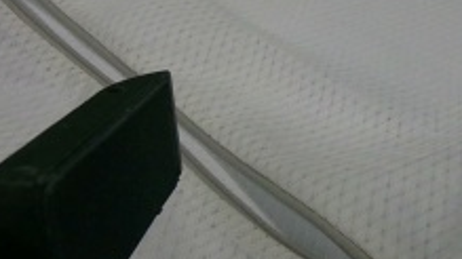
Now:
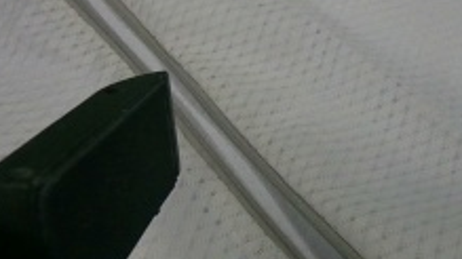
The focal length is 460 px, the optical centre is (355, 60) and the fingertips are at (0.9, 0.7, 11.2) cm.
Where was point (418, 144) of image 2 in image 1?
[344, 119]
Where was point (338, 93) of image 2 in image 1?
[277, 88]
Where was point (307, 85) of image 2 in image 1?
[251, 84]
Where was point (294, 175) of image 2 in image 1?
[242, 150]
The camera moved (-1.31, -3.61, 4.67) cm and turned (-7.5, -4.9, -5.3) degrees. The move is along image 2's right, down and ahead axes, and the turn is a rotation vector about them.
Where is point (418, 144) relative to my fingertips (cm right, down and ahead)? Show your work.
In image 1: (344, 119)
Lens distortion: small
Without the rotation = (344, 119) rotated by (7.5, 4.9, 5.3) degrees = (381, 59)
Shift in y = 59 - 144 = -85 px
Pixels from centre = 59 - 60 = -1 px
Depth = (focal length * move down - pixels from centre * move ahead) / shift = (460 * (-3.61) - (-1) * 4.67) / (-85) = (-1660.6 - (-4.67)) / (-85) = -1655.93 / (-85) = 19.5 cm
Right of the camera = (x - centre x) * depth / focal length = (418 - 355) * 19.5 / 460 = 2.7 cm
Down from the camera = (y - centre y) * depth / focal length = (144 - 60) * 19.5 / 460 = 3.6 cm
From the fingertips = (right, down, depth) - fingertips = (2.7, 3.6, 19.5) - (0.9, 0.7, 11.2) = (1.8, 2.9, 8.3) cm
If I closed now, would that point be between the fingertips? no
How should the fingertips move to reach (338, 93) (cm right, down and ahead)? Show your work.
In image 1: (277, 88)
Lens distortion: small
Without the rotation = (277, 88) rotated by (7.5, 4.9, 5.3) degrees = (317, 22)
Shift in y = 22 - 93 = -71 px
Pixels from centre = 22 - 60 = -38 px
Depth = (focal length * move down - pixels from centre * move ahead) / shift = (460 * (-3.61) - (-38) * 4.67) / (-71) = (-1660.6 - (-177.46)) / (-71) = -1483.14 / (-71) = 20.9 cm
Right of the camera = (x - centre x) * depth / focal length = (338 - 355) * 20.9 / 460 = -0.8 cm
Down from the camera = (y - centre y) * depth / focal length = (93 - 60) * 20.9 / 460 = 1.5 cm
From the fingertips = (right, down, depth) - fingertips = (-0.8, 1.5, 20.9) - (0.9, 0.7, 11.2) = (-1.7, 0.8, 9.7) cm
If I closed now, would that point be between the fingertips? no
